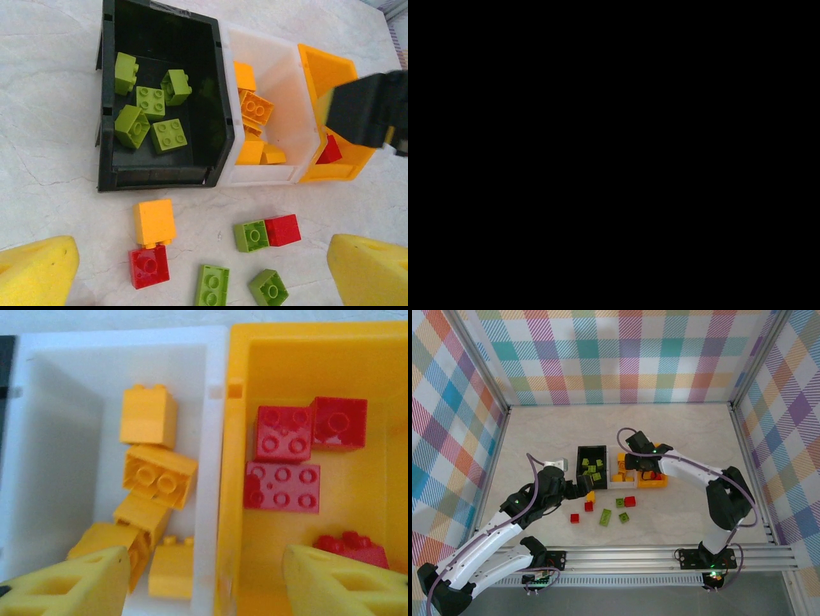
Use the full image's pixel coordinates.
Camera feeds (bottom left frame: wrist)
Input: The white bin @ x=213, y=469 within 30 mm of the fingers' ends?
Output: nope
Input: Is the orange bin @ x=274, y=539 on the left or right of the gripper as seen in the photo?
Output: Hmm, right.
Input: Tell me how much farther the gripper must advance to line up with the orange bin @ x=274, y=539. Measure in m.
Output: Roughly 0.072 m ahead of the tips.
